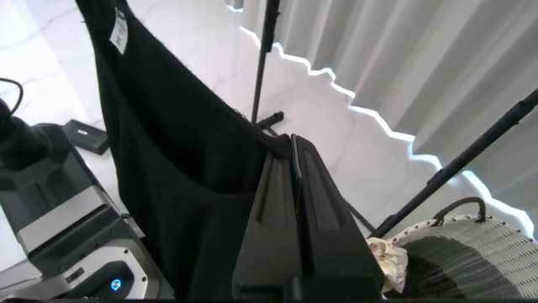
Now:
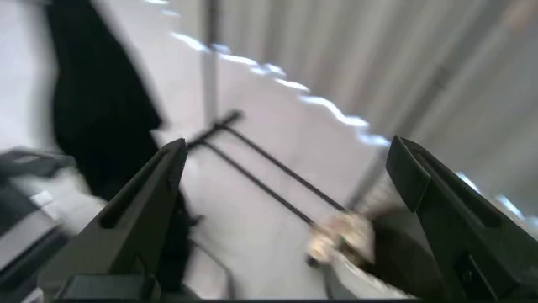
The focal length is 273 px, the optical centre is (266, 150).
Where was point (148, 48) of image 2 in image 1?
[206, 37]
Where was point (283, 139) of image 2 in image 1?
[324, 146]
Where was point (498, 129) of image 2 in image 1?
out of view
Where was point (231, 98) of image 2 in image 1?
[278, 97]
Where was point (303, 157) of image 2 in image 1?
[342, 168]
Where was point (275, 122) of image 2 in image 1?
[318, 127]
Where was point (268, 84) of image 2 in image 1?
[317, 88]
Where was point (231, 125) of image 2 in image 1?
[274, 124]
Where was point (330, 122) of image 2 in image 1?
[375, 136]
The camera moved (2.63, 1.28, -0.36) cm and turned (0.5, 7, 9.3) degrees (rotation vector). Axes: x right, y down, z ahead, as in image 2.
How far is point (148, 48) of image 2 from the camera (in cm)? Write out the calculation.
In image 1: (206, 37)
Lens distortion: small
Corrected for the turn = (206, 37) rotated by (-0.5, -7, -9.3) degrees = (152, 50)
Disparity in x = 152 − 148 = 4 px, too small to triangulate
Depth ≈ 168.1 cm
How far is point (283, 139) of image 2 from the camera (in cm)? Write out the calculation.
In image 1: (324, 146)
Lens distortion: small
Corrected for the turn = (324, 146) rotated by (-0.5, -7, -9.3) degrees = (289, 142)
Disparity in x = 289 − 283 = 6 px, too small to triangulate
Depth ≈ 138.1 cm
